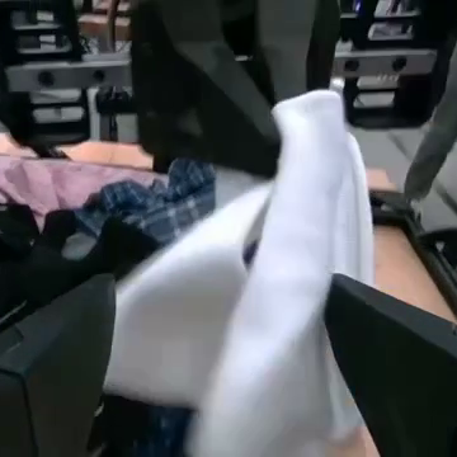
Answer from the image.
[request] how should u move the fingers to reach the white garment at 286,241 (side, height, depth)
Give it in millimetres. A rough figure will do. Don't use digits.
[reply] fourteen millimetres to the right; eighteen millimetres up; four millimetres back
